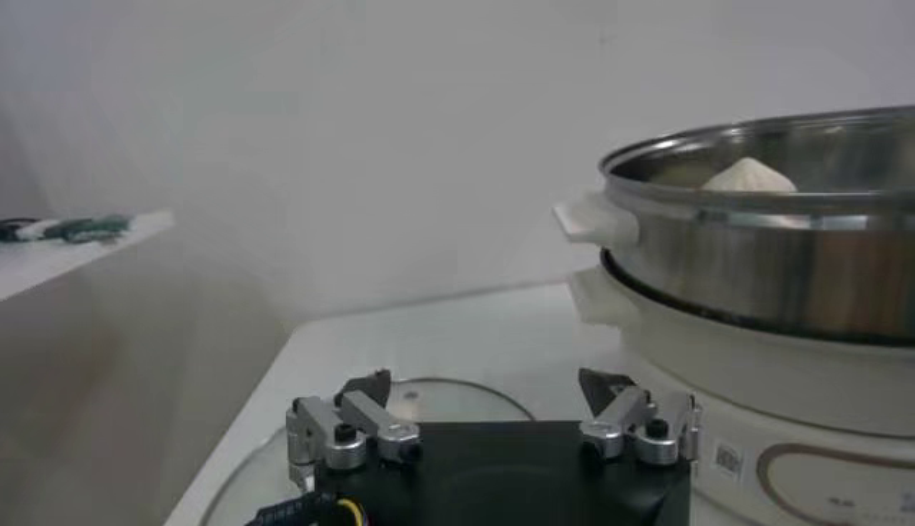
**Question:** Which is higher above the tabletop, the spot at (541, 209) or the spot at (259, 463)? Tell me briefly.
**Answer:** Of the spot at (541, 209) and the spot at (259, 463), the spot at (541, 209) is higher.

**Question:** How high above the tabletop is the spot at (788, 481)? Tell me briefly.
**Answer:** Relative to the tabletop, the height of the spot at (788, 481) is 5.7 centimetres.

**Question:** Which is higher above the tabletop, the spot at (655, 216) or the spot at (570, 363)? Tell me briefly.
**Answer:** The one that's higher is the spot at (655, 216).

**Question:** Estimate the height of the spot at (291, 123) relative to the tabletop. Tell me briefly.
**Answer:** Measured up from the tabletop, the spot at (291, 123) is at 28.8 centimetres.

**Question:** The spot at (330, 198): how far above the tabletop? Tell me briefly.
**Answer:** Relative to the tabletop, the height of the spot at (330, 198) is 17.9 centimetres.

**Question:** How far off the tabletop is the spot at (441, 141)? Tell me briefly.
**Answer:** The spot at (441, 141) is 23.2 centimetres above the tabletop.

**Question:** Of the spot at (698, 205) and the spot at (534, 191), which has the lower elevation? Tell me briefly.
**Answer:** The one that's lower is the spot at (534, 191).

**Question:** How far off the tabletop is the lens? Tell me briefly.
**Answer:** The camera is 28.2 centimetres above the tabletop.

